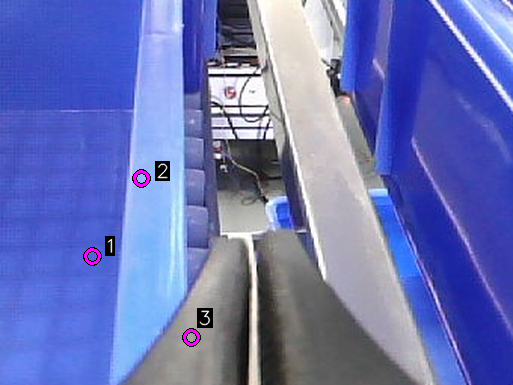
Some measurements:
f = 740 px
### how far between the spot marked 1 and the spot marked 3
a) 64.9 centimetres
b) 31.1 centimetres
b

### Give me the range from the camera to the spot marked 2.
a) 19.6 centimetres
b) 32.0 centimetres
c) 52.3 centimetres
a

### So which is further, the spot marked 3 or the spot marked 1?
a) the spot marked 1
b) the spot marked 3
a

